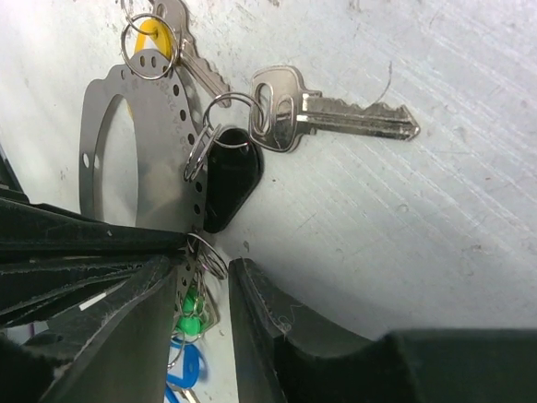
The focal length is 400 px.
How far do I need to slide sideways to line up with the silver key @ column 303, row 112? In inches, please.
To be in line with the silver key @ column 303, row 112, the fingertips should slide 1.2 in right.
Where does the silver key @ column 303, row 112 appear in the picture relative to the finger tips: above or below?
The silver key @ column 303, row 112 appears above the finger tips in the picture.
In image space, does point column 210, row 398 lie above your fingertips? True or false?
False.
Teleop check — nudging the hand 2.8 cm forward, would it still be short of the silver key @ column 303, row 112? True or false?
false
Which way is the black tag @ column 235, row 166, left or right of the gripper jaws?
To bring the tool in line with the black tag @ column 235, row 166, nudge it right.
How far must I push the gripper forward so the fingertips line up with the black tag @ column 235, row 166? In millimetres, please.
Counting only the direction the gripper points, the black tag @ column 235, row 166 is ahead of the jaw tips by 21 mm.
